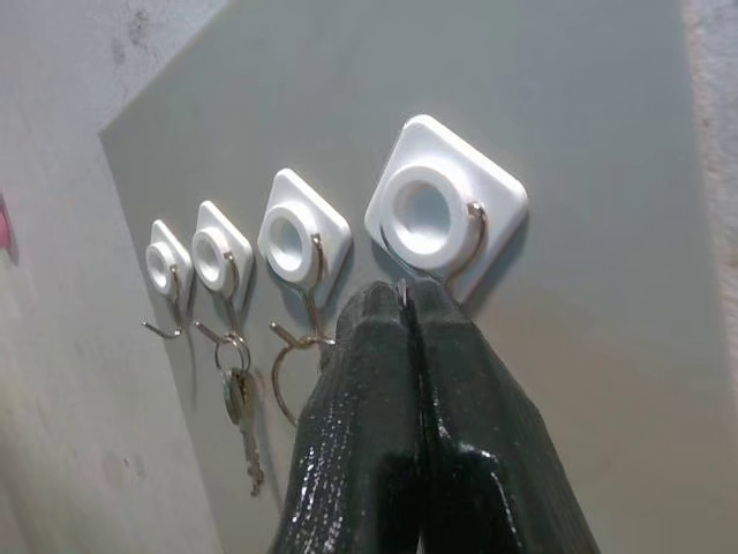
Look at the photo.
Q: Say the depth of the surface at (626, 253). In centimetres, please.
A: 10 cm.
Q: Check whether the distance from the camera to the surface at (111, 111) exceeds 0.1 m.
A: Yes.
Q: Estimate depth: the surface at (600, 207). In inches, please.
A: 4 in.
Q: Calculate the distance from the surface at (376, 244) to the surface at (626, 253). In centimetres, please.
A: 7 cm.
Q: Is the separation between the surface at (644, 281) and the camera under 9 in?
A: Yes.
